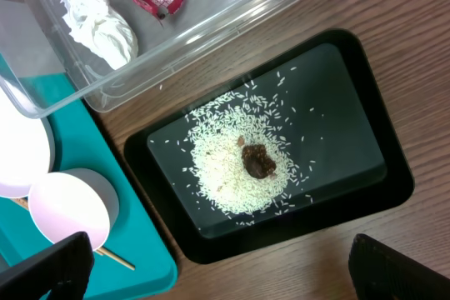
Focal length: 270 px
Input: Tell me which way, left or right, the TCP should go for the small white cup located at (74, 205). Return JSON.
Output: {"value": "left"}
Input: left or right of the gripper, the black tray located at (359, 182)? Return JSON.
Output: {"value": "right"}
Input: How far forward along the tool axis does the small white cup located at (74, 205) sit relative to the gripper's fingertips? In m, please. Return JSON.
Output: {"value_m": 0.244}
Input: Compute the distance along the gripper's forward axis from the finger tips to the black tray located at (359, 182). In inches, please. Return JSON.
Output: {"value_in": 7.7}
